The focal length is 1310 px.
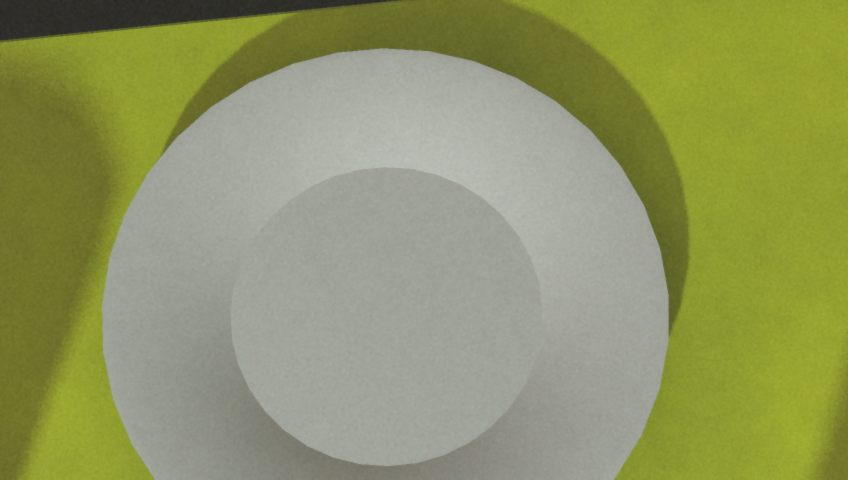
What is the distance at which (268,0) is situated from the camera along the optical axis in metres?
0.883

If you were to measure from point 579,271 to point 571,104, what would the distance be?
63 mm

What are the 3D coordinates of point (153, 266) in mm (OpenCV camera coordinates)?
(-84, 8, 407)

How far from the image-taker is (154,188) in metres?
0.413

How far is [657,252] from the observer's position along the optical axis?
1.334 ft

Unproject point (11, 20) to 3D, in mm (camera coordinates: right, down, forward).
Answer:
(-273, -145, 869)

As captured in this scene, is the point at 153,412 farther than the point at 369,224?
No

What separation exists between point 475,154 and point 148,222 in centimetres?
10.6

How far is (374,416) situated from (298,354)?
31 mm

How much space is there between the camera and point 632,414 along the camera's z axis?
389 millimetres

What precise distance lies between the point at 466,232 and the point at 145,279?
0.102 meters

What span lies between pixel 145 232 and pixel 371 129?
7.9cm

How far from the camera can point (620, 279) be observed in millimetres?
406

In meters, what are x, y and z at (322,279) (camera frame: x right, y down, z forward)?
(-0.032, 0.012, 0.415)

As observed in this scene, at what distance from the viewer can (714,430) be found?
403 millimetres

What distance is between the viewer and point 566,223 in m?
0.415

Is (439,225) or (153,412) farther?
(439,225)

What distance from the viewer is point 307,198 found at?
1.392 feet

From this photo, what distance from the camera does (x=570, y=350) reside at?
0.402m

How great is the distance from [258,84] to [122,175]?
0.054 meters
